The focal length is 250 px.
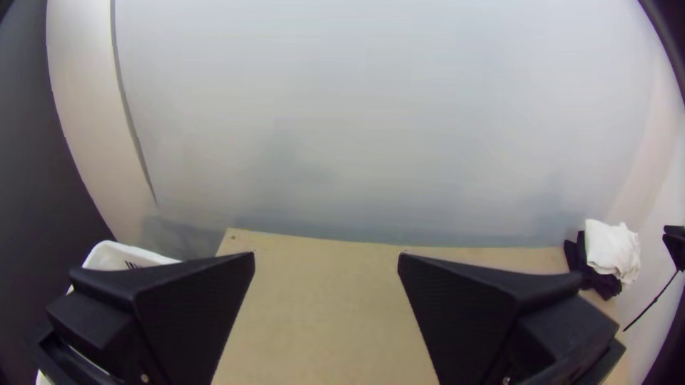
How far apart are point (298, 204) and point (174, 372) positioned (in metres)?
0.608

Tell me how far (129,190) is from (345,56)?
86.8 cm

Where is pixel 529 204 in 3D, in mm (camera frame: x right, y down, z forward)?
(633, 24, 567)

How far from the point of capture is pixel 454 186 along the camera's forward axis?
567 mm

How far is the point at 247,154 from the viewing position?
576mm

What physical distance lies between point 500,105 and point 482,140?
9.9 centimetres

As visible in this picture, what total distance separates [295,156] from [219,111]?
0.213m

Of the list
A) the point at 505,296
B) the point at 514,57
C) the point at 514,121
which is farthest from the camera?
the point at 514,121

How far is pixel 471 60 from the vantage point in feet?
1.236

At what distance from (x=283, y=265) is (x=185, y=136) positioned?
1.372 ft

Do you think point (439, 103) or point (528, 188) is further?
point (528, 188)

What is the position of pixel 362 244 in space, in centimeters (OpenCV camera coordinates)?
(8.3, 10.4, 52.9)

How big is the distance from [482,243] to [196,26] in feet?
3.262

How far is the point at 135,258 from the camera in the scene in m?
0.454

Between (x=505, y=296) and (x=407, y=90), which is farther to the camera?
(x=407, y=90)

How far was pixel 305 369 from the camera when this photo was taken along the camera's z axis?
31.7 cm

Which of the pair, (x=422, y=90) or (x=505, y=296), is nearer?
(x=505, y=296)

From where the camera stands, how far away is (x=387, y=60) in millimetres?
412

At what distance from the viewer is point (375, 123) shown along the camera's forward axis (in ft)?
1.636

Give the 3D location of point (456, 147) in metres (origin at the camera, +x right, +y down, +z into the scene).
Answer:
(0.304, -0.114, 0.505)

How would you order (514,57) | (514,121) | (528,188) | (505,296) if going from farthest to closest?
(528,188) > (514,121) > (514,57) > (505,296)

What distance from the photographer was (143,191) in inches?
27.74

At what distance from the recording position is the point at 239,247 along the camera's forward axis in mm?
507
